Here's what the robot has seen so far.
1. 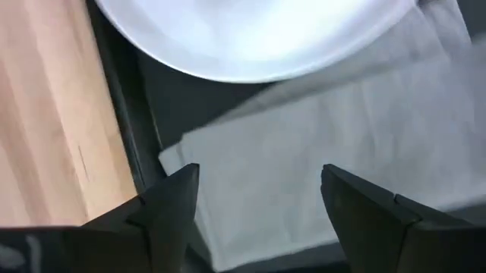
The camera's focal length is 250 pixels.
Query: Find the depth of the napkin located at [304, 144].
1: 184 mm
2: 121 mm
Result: 1
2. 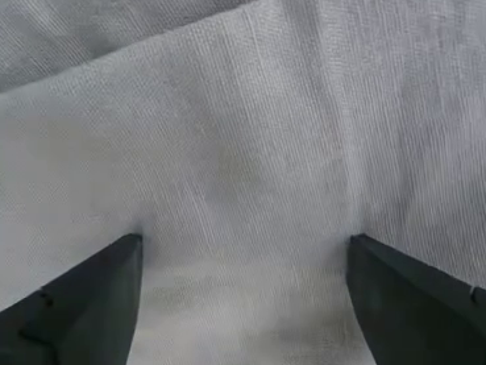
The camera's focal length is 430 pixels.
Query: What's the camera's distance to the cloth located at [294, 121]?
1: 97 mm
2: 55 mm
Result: 1
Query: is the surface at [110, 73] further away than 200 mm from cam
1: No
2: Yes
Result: 1
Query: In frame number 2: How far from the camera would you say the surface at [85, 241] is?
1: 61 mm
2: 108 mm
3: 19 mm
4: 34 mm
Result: 2
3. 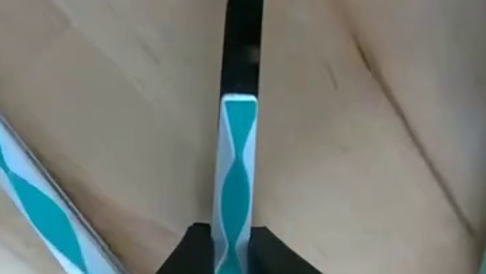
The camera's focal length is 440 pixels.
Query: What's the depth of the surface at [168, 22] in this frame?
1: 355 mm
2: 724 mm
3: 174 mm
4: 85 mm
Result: 4
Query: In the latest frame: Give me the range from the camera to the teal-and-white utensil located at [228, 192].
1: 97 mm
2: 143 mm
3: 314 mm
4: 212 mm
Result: 1
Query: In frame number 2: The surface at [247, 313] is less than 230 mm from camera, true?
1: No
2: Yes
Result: 2
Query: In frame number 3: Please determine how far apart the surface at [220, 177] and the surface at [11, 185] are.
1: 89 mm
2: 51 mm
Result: 2
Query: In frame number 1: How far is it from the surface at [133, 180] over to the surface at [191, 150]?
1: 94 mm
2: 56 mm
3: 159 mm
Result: 2
